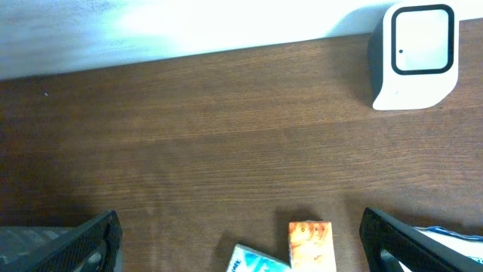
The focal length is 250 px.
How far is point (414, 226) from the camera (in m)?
0.322
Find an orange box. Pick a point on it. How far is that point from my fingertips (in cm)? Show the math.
Where the fingertips would meet: pixel (240, 223), depth ≈ 9.5 cm
Orange box: pixel (312, 256), depth ≈ 29.9 cm
Forward = object depth − fingertip depth = 29.9 − 9.5 = 20.4 cm
Right of the fingertips ≈ 8.7 cm
Down from the fingertips ≈ 11.4 cm
Distance = √(forward² + right² + down²) = √(20.4² + 8.7² + 11.4²) = 24.9 cm
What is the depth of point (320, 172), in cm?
35.4
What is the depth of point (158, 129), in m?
0.402
